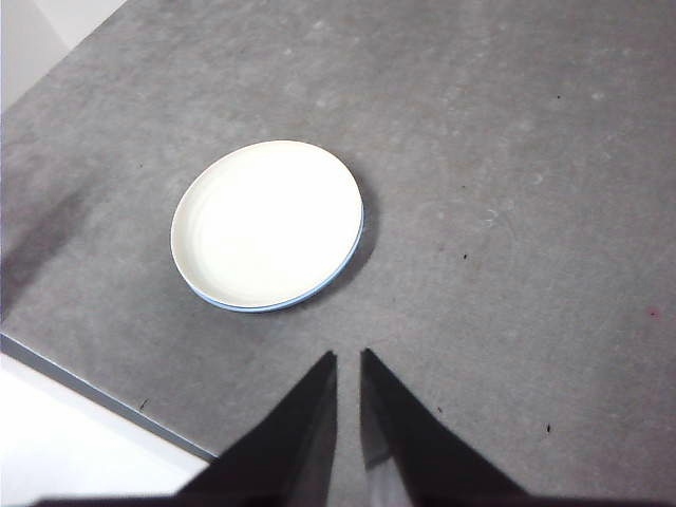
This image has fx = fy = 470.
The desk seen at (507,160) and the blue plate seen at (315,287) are 25.0 centimetres apart.
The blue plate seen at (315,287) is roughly 20.0 centimetres across.
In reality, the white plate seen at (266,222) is 19.9 centimetres wide.
